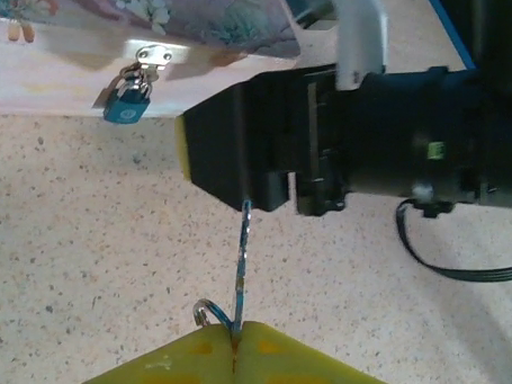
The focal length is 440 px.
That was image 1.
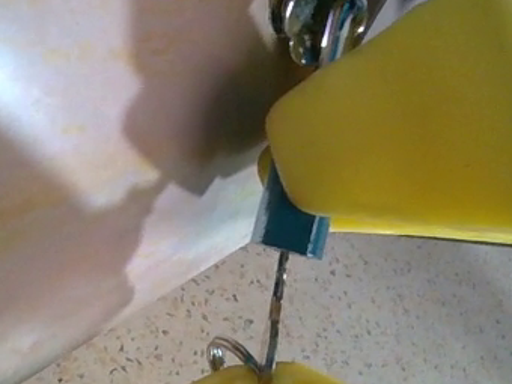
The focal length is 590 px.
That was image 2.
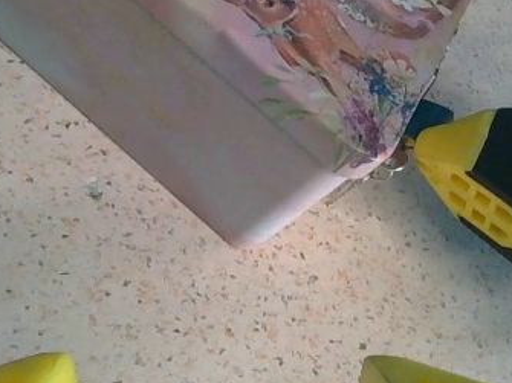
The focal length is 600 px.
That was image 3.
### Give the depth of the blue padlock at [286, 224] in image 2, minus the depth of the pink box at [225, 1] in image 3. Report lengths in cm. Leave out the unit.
-12

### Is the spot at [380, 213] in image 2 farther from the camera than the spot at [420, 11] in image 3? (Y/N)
N

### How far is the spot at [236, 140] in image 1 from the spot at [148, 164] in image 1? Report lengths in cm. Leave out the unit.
13

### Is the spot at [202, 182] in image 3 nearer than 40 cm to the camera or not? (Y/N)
Y

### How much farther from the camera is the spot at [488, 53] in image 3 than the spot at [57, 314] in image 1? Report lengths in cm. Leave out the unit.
24

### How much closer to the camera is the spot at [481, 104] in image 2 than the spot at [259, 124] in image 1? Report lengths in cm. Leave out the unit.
13

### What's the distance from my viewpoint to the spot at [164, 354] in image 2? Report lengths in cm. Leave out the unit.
21

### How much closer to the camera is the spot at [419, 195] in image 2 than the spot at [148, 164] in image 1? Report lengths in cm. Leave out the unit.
24

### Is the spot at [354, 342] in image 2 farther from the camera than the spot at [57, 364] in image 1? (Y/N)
Y

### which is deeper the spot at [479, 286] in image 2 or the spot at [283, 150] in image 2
spot at [479, 286] in image 2

